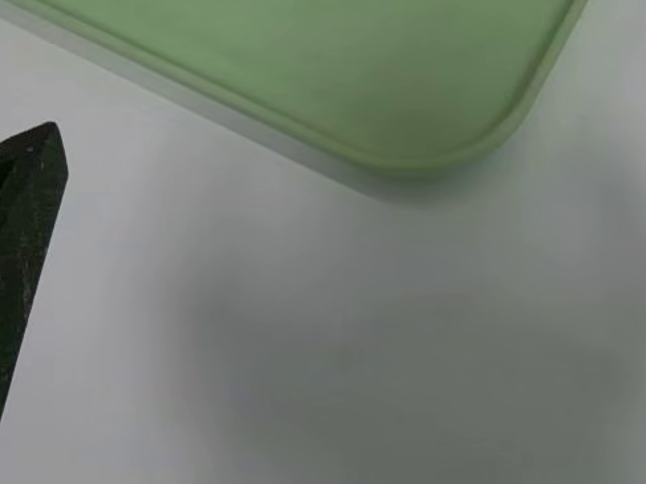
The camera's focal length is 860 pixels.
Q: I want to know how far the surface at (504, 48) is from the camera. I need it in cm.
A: 23.0
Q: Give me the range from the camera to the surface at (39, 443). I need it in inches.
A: 8.9
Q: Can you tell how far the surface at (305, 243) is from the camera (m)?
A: 0.228
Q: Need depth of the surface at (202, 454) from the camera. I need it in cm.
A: 21.8
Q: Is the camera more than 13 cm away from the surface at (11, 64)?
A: Yep.
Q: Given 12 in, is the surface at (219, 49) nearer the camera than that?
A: Yep.
